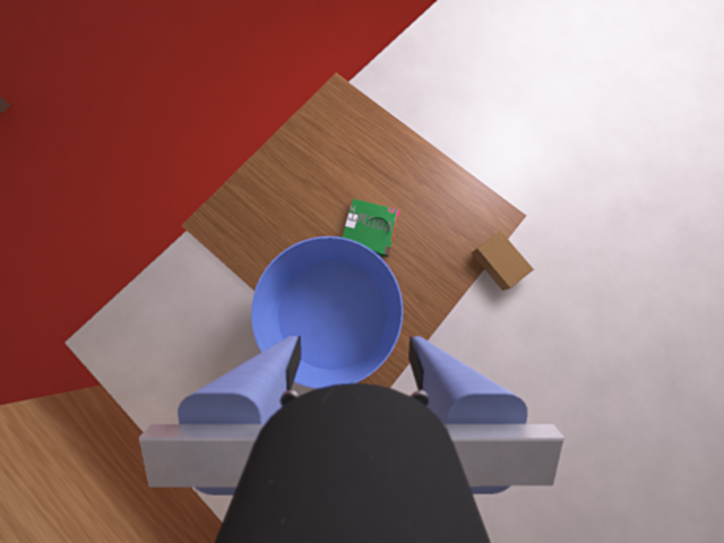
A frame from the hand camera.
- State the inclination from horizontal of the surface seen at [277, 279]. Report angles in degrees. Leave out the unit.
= 81
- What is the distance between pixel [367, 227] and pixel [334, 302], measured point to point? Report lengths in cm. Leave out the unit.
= 11.2
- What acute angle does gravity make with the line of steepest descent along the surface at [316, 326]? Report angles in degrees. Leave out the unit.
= 90
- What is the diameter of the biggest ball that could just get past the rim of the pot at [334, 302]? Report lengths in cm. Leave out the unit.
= 16.4
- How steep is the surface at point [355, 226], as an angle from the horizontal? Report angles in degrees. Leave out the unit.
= 0
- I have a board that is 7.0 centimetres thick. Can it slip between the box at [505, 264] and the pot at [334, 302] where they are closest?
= yes
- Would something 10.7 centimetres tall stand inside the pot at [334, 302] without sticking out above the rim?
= no
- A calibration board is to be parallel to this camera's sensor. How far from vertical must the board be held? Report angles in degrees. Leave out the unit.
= 79
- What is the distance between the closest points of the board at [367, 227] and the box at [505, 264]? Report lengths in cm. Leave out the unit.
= 10.9
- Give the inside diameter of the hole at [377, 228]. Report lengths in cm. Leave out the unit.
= 3.4
